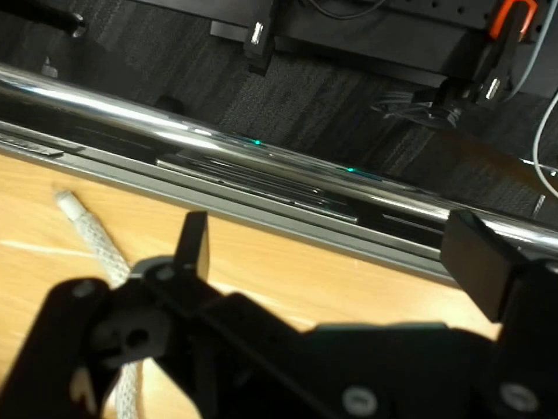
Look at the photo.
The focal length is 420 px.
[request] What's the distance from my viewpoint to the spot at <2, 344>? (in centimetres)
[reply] Around 37 centimetres.
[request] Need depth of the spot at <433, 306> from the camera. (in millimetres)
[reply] Around 344 millimetres.
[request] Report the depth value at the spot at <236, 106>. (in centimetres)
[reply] The spot at <236, 106> sits about 110 centimetres away.
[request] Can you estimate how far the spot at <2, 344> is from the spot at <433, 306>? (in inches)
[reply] Approximately 15 inches.
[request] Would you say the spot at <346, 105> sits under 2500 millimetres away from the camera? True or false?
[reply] true
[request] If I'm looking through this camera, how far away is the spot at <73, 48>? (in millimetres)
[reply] 1091 millimetres or so.
